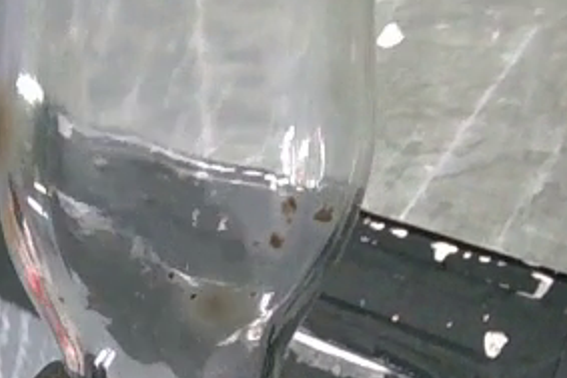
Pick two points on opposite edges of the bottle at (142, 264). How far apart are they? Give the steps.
True span ≈ 4.2 cm
Edges: (17, 264), (327, 264)
Span in pixels = 327 - 17 = 310 px
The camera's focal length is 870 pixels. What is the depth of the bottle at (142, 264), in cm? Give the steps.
Depth = focal length × true span / span in pixels = 870 × 4.2 / 310 = 11.8 cm
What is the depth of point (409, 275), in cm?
36.3
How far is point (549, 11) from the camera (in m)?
0.31
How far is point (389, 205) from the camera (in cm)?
36.3
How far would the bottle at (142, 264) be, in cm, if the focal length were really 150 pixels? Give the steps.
Depth = focal length × true span / span in pixels = 150 × 4.2 / 310 = 2.0 cm
